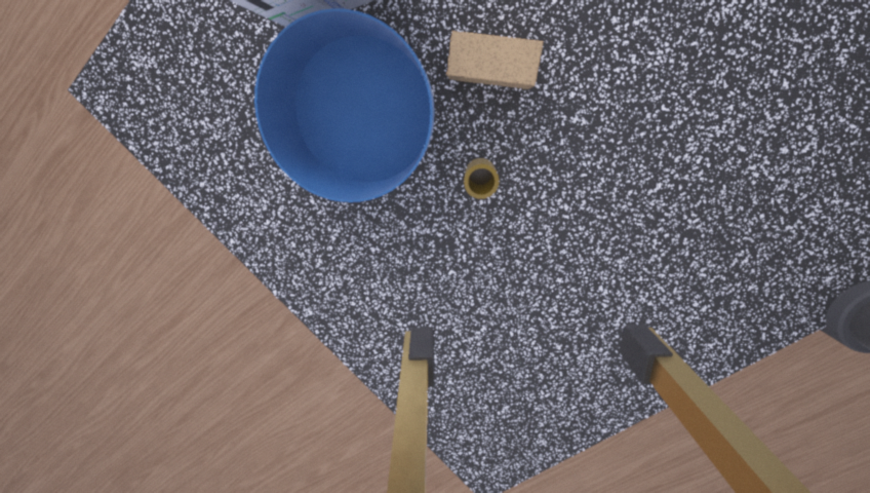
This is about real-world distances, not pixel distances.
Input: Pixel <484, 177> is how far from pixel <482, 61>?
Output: Approximately 5.1 in.
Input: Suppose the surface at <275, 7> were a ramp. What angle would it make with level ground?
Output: Approximately 90°.
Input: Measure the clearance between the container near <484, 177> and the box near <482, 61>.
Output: Approximately 3.1 in.
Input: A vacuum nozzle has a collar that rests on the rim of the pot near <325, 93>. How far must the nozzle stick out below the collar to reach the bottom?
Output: Approximately 2.9 in.
